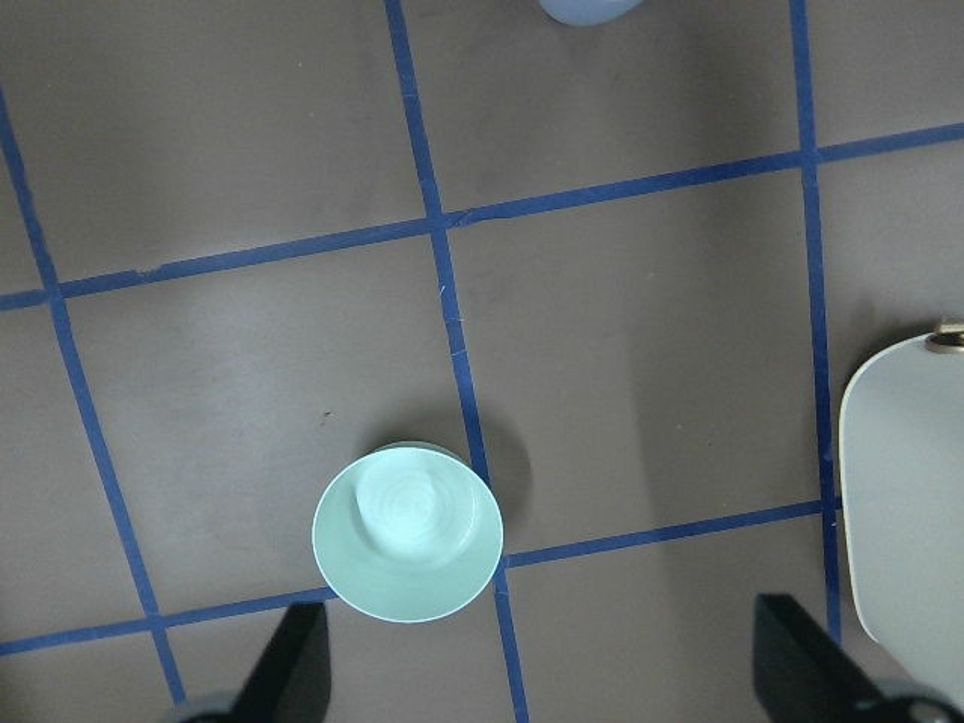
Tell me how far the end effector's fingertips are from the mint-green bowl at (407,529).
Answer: approx. 0.332 m
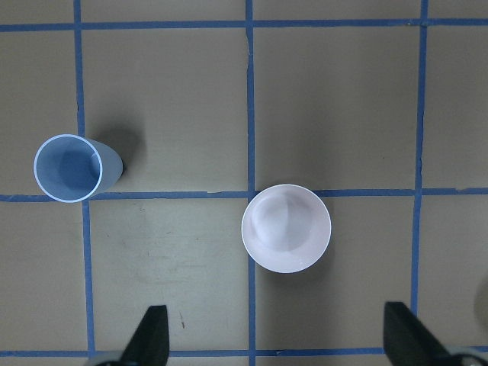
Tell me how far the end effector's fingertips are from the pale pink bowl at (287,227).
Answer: approx. 0.351 m
